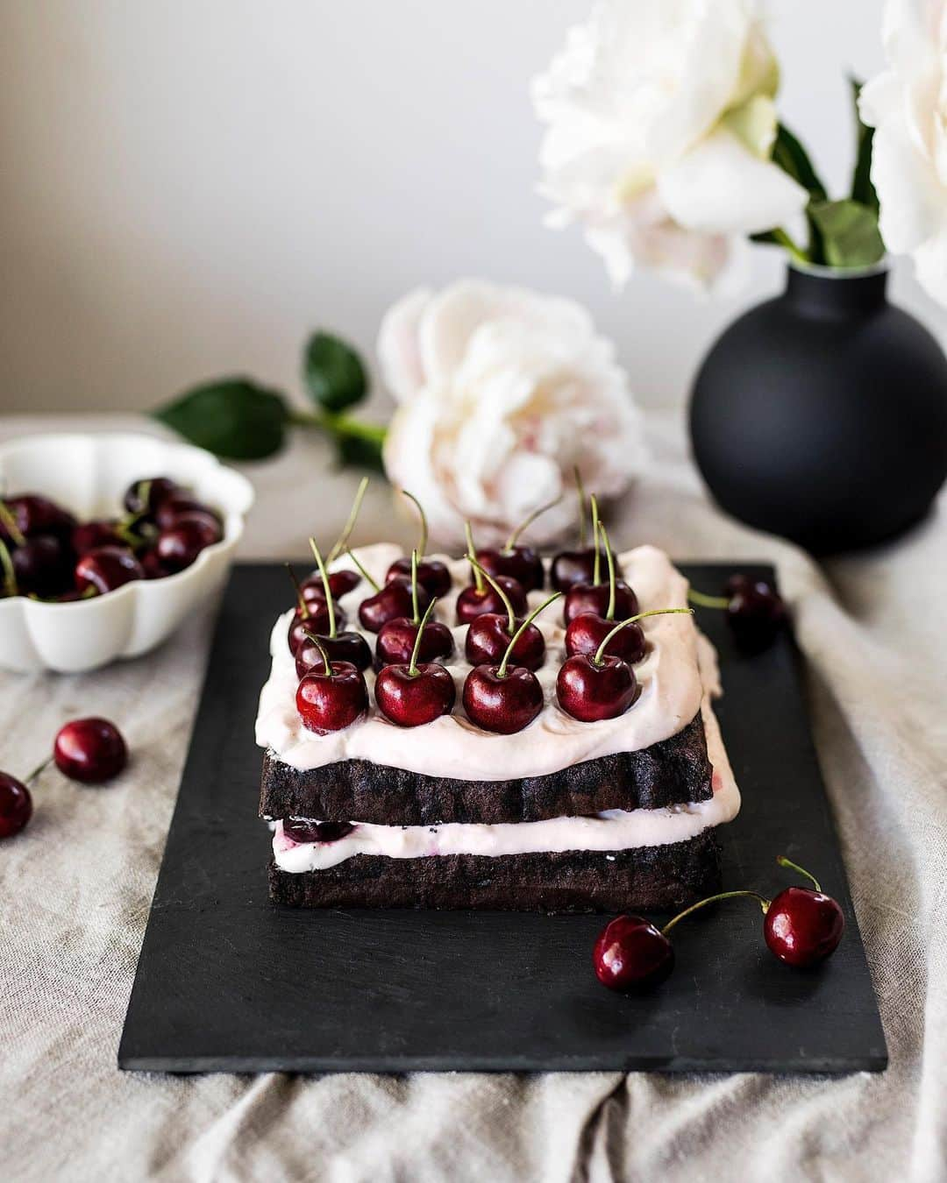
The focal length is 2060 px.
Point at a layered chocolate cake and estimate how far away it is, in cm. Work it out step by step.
Location: (499, 782)
Edge pixels: (264, 778), (726, 761)
Apparent size = sqrt((726 - 264)^2 + (778 - 761)^2) = 462 px
Actual size ≈ 15.6 cm
Distance from the camera = focal length * actual size / apparent size = 2060 * 15.6 / 462 = 69.6 cm
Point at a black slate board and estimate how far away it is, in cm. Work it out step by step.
Location: (480, 960)
Edge pixels: (154, 919), (858, 937)
Apparent size = sqrt((858 - 154)^2 + (937 - 919)^2) = 704 px
Actual size ≈ 23.3 cm
Distance from the camera = focal length * actual size / apparent size = 2060 * 23.3 / 704 = 68.2 cm
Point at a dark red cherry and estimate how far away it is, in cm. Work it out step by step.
Location: (502, 698)
Edge pixels: (464, 693), (541, 703)
Apparent size = sqrt((541 - 464)^2 + (703 - 693)^2) = 78 px
Actual size ≈ 2.6 cm
Distance from the camera = focal length * actual size / apparent size = 2060 * 2.6 / 78 = 68.7 cm
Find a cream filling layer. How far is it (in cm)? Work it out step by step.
Location: (547, 735)
Edge pixels: (256, 727), (714, 660)
Apparent size = sqrt((714 - 256)^2 + (727 - 660)^2) = 463 px
Actual size ≈ 15.4 cm
Distance from the camera = focal length * actual size / apparent size = 2060 * 15.4 / 463 = 68.5 cm
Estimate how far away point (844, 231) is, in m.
0.850
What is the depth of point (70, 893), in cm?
72.1
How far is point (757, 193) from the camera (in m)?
0.787
